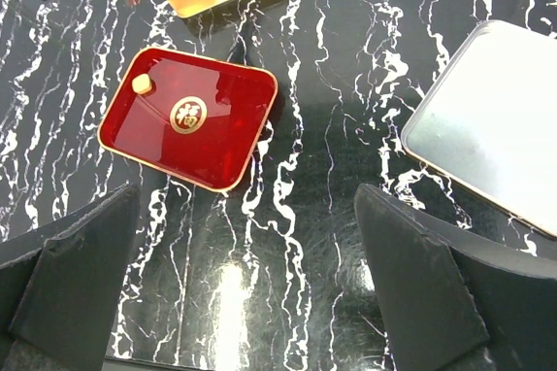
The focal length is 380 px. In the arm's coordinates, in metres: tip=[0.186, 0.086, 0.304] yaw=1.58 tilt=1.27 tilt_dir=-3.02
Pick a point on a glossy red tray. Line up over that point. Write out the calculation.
Glossy red tray: pixel (189, 120)
Spot straight below the gripper: (341, 258)
Gap right in the image ≈ -0.187 m
Gap up in the image ≈ 0.189 m
Image right, in the arm's axes = (cos(yaw), sin(yaw)) = (cos(1.58), sin(1.58)) = (-0.009, 1.000)
Image up, in the arm's axes = (-sin(yaw), cos(yaw)) = (-1.000, -0.009)
Move = gap right · image right + gap up · image up = -0.187 · (-0.009, 1.000) + 0.189 · (-1.000, -0.009) = (-0.187, -0.189) m
Target = tip + move = (0.186, 0.086) + (-0.187, -0.189) = (-0.001, -0.103) m
Distance to move = √((-0.187)² + (-0.189)²) = 0.266 m
Lined up already (within 0.02 m)? 0.266 ≥ 0.02, so no
